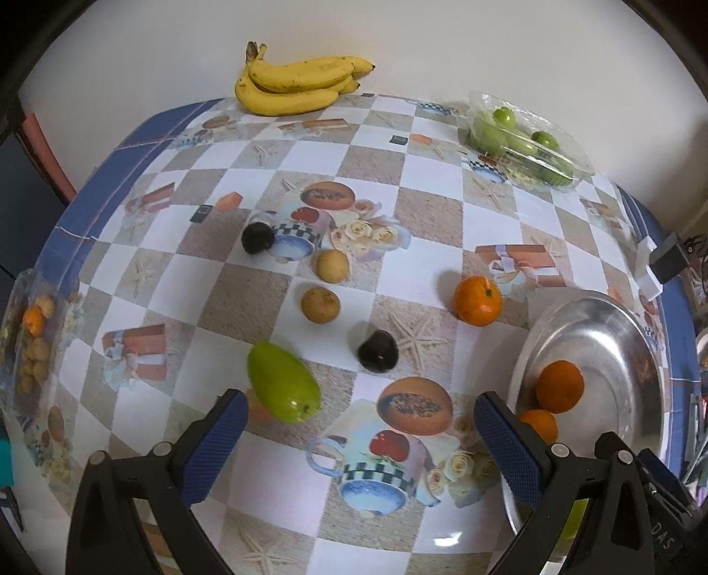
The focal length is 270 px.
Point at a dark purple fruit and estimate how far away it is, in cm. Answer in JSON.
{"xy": [378, 349], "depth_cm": 16.8}
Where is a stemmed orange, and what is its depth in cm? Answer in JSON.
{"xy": [478, 301], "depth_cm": 17.5}
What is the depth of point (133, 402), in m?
0.162
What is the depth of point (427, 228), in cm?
23.2
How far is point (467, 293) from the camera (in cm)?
17.9
